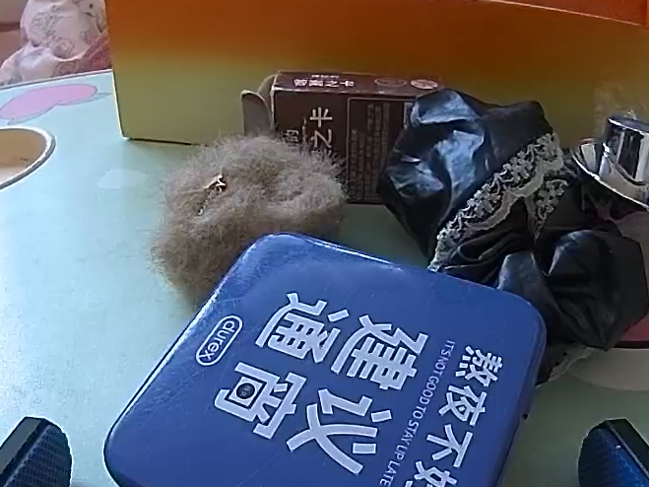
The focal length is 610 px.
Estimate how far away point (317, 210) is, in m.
0.150
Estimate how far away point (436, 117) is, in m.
0.157
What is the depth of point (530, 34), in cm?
20.4
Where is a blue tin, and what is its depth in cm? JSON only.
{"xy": [356, 382], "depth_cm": 10.0}
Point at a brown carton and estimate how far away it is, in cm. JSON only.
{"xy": [336, 116], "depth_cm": 18.9}
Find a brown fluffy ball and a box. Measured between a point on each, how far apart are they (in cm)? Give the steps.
Brown fluffy ball: at (242, 205), depth ~ 14.6 cm
Box: at (424, 57), depth ~ 21.1 cm
Offset in the image plane ~ 8.2 cm
Depth offset = 21.1 - 14.6 = 6.5 cm
Distance = sqrt(offset in the image plane**2 + depth offset**2) = sqrt(8.2**2 + 6.5**2) = 10.5 cm
